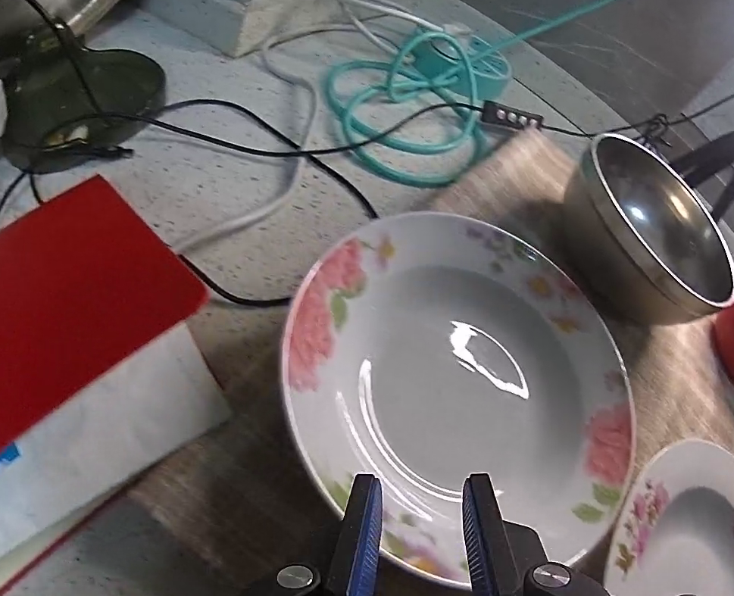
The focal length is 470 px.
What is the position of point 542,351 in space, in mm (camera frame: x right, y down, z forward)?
(93, 27, 235)

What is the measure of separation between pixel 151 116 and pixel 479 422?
0.294 meters

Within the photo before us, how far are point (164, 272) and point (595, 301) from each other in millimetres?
264

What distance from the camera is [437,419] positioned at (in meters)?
0.206

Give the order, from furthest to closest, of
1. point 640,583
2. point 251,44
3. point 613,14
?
point 613,14 > point 251,44 > point 640,583

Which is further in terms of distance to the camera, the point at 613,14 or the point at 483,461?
the point at 613,14

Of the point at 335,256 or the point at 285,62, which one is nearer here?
the point at 335,256

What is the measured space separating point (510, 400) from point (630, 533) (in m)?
0.094

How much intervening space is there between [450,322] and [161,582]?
0.612ft

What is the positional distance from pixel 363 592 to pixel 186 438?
116 millimetres

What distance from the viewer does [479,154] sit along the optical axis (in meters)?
0.382

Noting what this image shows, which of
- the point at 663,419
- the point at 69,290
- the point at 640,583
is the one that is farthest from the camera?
the point at 663,419

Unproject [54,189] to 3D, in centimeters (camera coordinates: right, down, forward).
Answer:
(-19.7, -7.5, 24.0)

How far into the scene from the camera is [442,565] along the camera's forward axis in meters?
0.147

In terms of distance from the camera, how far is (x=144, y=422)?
16.3 cm

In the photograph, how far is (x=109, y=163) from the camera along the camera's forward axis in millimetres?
263

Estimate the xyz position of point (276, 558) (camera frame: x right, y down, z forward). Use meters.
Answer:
(-0.038, 0.100, 0.159)

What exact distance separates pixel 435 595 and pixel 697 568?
0.182m

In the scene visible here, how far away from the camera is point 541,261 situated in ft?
0.798

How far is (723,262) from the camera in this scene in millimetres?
273

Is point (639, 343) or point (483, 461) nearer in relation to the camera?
point (483, 461)

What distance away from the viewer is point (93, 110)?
0.883 ft

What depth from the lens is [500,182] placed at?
31.4cm
